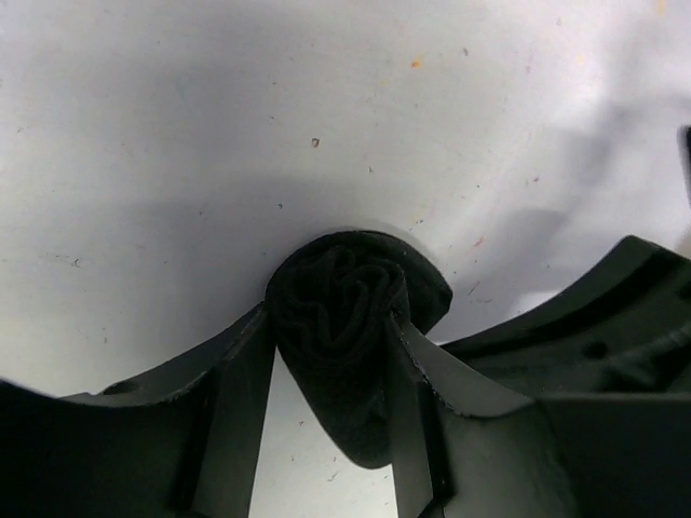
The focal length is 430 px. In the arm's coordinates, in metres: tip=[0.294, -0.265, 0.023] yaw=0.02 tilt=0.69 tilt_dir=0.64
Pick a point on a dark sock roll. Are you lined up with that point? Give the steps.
Dark sock roll: at (332, 294)
Where the gripper would land if lowered vertically: (327, 313)
Error right in the image: about 0.003 m
Error up in the image: about 0.007 m
Image right, in the arm's axes = (cos(yaw), sin(yaw)) = (cos(0.02), sin(0.02)) = (1.000, 0.020)
Image up, in the arm's axes = (-sin(yaw), cos(yaw)) = (-0.020, 1.000)
Move = error right * image right + error up * image up = 0.003 * (1.000, 0.020) + 0.007 * (-0.020, 1.000) = (0.003, 0.007) m
New position = tip + move = (0.294, -0.265) + (0.003, 0.007) = (0.297, -0.258) m
Length of the move = sqrt(0.003^2 + 0.007^2) = 0.008 m
Lined up (within 0.02 m)? 0.008 < 0.02, so yes
